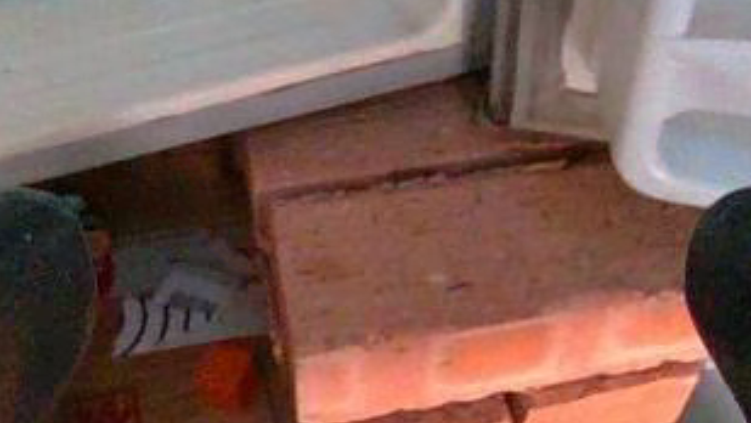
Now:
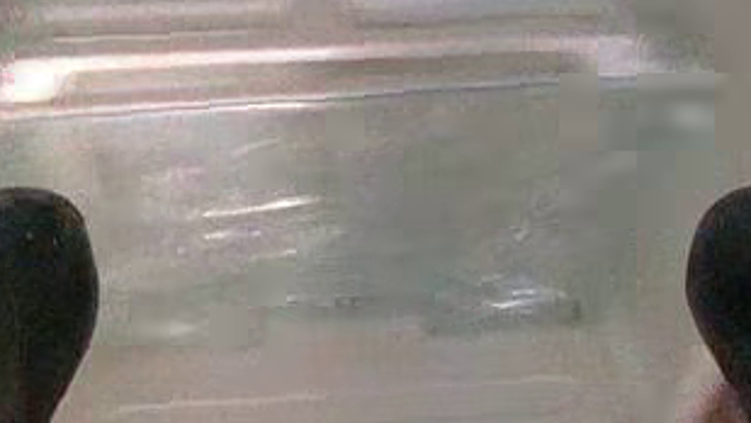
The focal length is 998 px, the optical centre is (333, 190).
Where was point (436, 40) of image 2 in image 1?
out of view
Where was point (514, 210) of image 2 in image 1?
out of view
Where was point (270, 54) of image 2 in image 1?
out of view
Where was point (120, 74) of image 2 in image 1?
out of view
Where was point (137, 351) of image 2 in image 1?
out of view
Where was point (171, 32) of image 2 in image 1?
out of view
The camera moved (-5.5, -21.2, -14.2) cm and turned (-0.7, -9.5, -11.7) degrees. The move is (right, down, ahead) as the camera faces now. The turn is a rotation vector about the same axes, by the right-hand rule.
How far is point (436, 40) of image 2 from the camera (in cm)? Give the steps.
Same point in image 1: out of view, so can't triangulate
Estimated depth ≈ 45.9 cm
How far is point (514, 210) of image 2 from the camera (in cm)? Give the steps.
Same point in image 1: out of view, so can't triangulate
Estimated depth ≈ 56.0 cm
